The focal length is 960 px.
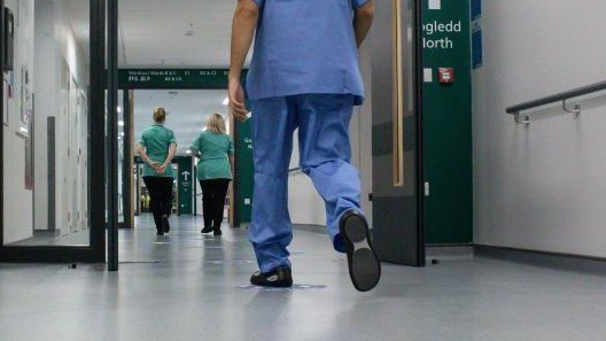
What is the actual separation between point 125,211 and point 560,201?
36.4 ft

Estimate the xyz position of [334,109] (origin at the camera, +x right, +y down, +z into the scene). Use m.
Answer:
(0.11, -0.22, 3.38)

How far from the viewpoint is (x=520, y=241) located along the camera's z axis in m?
5.11

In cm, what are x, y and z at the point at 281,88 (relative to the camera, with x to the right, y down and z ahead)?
(-7, -28, 334)

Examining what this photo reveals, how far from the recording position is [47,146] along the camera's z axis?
9249mm

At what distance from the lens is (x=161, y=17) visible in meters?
11.7

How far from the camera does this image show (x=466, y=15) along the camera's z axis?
19.3 ft

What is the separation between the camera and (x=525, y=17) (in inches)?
199

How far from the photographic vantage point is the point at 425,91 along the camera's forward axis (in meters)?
5.87

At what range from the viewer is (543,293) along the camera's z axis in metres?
3.23

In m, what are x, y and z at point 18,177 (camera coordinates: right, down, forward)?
(-2.06, 0.05, 7.05)

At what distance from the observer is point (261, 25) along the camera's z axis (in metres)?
3.48

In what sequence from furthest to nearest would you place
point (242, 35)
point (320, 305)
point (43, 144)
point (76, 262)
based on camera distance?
point (43, 144)
point (76, 262)
point (242, 35)
point (320, 305)

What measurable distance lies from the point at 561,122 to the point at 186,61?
1120 centimetres

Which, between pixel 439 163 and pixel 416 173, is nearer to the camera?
pixel 416 173

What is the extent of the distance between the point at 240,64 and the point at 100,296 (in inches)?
37.3

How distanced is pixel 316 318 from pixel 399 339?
416 mm

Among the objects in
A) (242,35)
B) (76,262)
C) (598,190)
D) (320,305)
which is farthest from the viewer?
(76,262)

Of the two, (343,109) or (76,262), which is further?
(76,262)

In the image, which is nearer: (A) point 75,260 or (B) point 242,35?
(B) point 242,35

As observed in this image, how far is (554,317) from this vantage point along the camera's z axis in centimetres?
251

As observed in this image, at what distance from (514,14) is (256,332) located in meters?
3.44

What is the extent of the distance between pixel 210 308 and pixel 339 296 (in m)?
0.51
